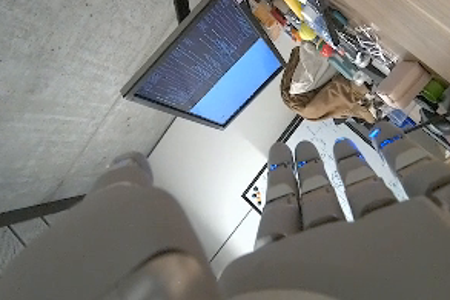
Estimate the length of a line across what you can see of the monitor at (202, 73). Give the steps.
Real size ~ 37.1 cm
Opposite edges: (165, 111), (256, 20)
Size in the image = sqrt((256 - 165)**2 + (111 - 20)**2) = 129 px
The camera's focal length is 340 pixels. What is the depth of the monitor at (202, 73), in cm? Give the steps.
Distance = focal length * real size / size in the image = 340 * 37.1 / 129 = 97.8 cm
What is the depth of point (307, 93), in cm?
149.3
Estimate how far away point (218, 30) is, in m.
0.917
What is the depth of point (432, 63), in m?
0.603
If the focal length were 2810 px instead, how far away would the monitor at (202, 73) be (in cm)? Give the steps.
Distance = focal length * real size / size in the image = 2810 * 37.1 / 129 = 808.1 cm
